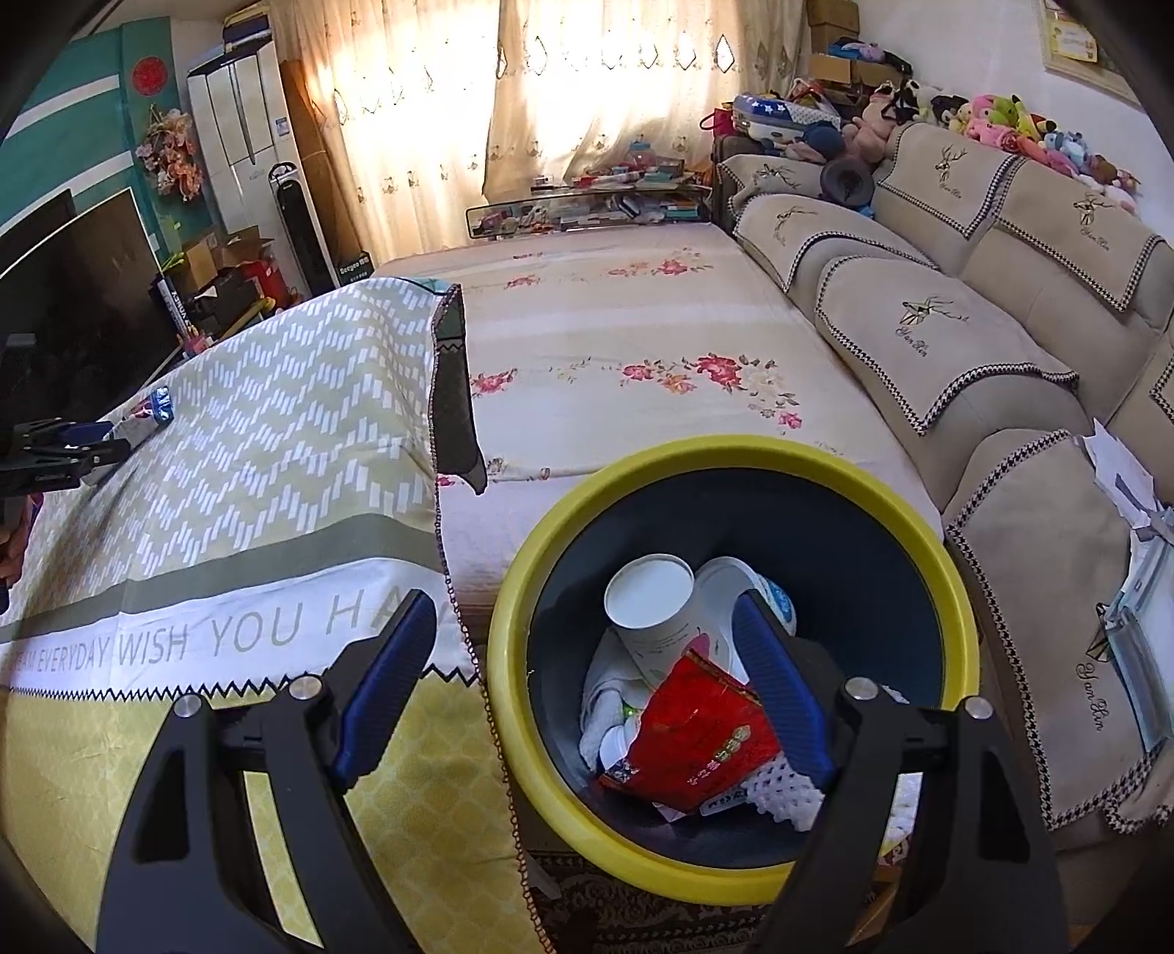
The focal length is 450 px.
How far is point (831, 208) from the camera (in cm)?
123.6
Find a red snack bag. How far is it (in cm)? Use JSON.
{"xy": [694, 742], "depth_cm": 20.0}
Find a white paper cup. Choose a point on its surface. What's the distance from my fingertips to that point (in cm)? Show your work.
Where the fingertips would meet: pixel (586, 605), depth ~ 12.9 cm
White paper cup: pixel (650, 602), depth ~ 24.0 cm
Forward = object depth - fingertip depth = 24.0 - 12.9 = 11.1 cm
Right of the fingertips ~ 3.6 cm
Down from the fingertips ~ 3.0 cm
Distance = sqrt(forward**2 + right**2 + down**2) = sqrt(11.1**2 + 3.6**2 + 3.0**2) = 12.0 cm
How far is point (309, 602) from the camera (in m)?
0.15
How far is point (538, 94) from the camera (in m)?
1.77
